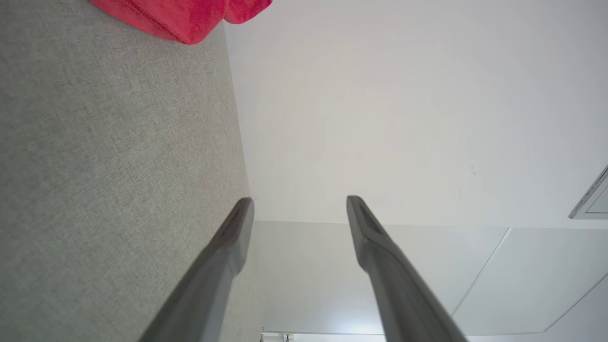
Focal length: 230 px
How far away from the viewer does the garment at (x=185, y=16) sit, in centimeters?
Close to 16.9cm.
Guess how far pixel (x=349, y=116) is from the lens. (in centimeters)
61.1cm.
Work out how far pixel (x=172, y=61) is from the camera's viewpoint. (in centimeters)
Roughly 20.4cm from the viewpoint.
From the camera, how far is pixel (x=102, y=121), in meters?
Around 0.137m.
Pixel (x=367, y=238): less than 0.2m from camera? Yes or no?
Yes
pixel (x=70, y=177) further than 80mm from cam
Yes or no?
Yes
